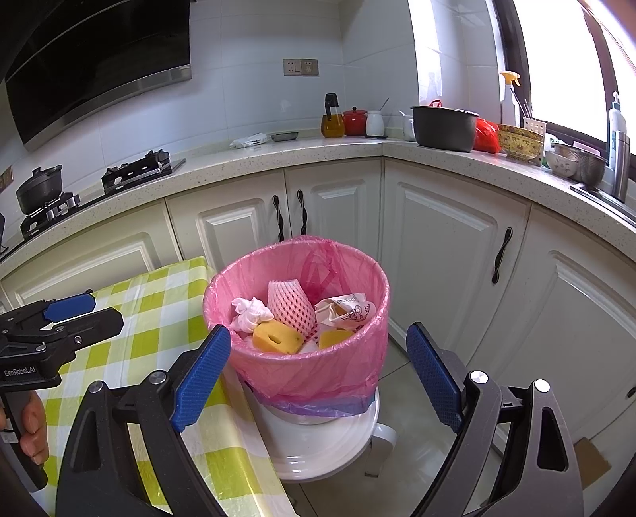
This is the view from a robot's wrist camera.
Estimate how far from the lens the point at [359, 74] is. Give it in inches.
Estimated at 34.7 in.

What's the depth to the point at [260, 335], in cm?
33.2 cm or so.

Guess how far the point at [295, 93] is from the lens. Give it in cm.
About 95.0 cm from the camera.

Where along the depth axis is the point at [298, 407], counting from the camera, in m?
The camera is 0.253 m from the point at [298, 407].

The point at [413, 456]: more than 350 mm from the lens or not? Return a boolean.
True

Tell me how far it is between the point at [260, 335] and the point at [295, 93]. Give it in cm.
Straight line: 109.2 cm.

